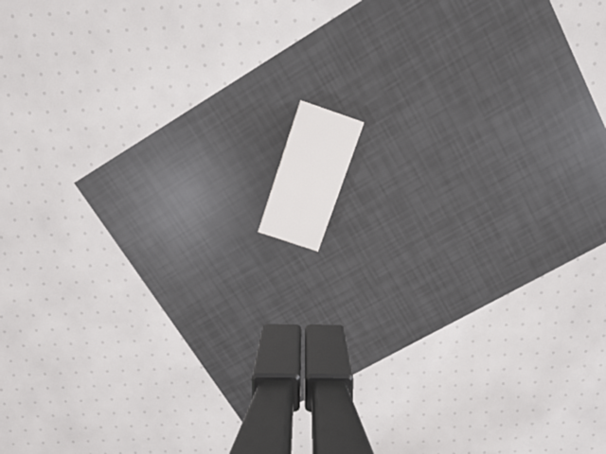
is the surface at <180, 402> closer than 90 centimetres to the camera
Yes.
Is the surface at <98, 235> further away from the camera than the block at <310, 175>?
Yes.
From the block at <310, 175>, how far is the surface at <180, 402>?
Approximately 267 millimetres.
